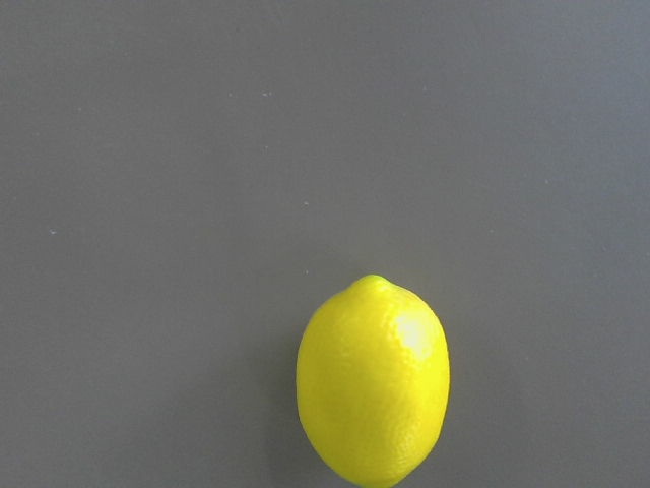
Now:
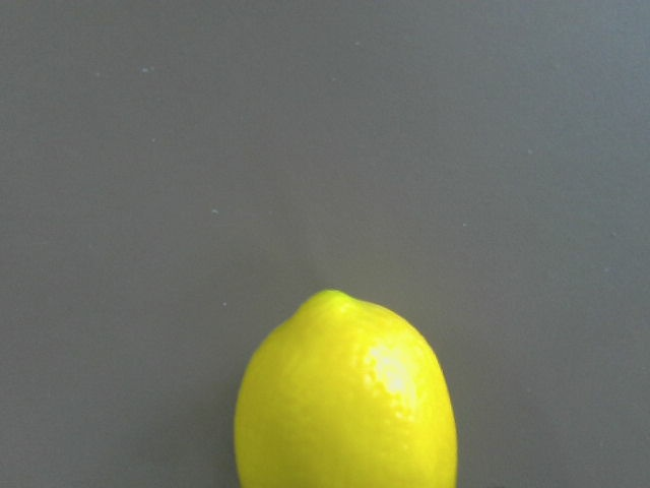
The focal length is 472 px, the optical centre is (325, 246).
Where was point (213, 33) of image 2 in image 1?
[309, 68]
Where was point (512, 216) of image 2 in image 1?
[525, 228]
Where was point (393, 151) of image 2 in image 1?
[438, 171]
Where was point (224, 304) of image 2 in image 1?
[299, 275]
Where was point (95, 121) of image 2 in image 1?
[214, 128]
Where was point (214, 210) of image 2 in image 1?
[298, 204]
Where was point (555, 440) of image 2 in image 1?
[541, 404]
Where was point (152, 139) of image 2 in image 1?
[256, 146]
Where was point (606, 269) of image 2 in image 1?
[595, 276]
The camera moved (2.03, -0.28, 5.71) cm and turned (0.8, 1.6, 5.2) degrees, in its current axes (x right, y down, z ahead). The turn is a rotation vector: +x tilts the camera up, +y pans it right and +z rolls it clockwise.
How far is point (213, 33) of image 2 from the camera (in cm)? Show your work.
Match in image 1: (309, 68)
Lens distortion: small
Corrected for the turn = (309, 68) rotated by (-0.8, -1.6, -5.2) degrees = (280, 78)
Disparity in x = 280 - 213 = 67 px
Pixels from centre = 280 - 325 = -45 px
Depth = (focal length * move right - pixels from centre * move ahead) / disparity = (472 * 2.03 - (-45) * 5.71) / 67 = (958.16 - (-256.95)) / 67 = 1215.11 / 67 = 18.1 cm
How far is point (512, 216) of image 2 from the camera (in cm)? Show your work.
Match in image 1: (525, 228)
Lens distortion: small
Corrected for the turn = (525, 228) rotated by (-0.8, -1.6, -5.2) degrees = (507, 218)
Disparity in x = 507 - 512 = -5 px, too small to triangulate
Depth by eye ~ 18.3 cm
